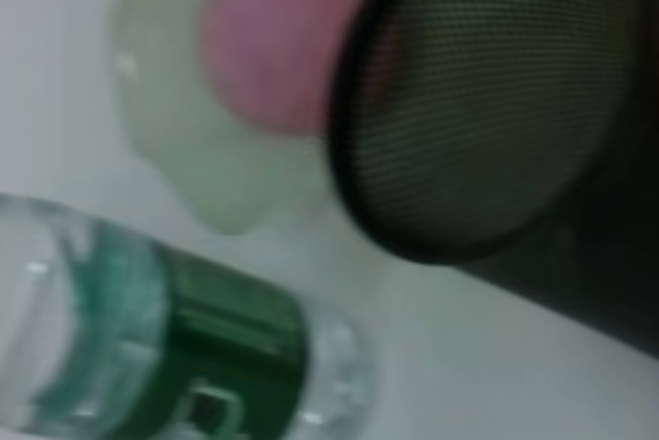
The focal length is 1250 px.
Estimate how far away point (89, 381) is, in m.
0.31
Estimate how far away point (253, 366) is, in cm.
34.2
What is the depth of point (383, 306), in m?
0.39
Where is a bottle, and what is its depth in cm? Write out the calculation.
Pixel: (36, 317)
Opposite edges: (36, 432), (80, 213)
Size in the image = sqrt((80 - 36)^2 + (432 - 213)^2) = 223 px
Physical size ≈ 5.6 cm
Depth = focal length * physical size / size in the image = 1250 * 5.6 / 223 = 31.4 cm
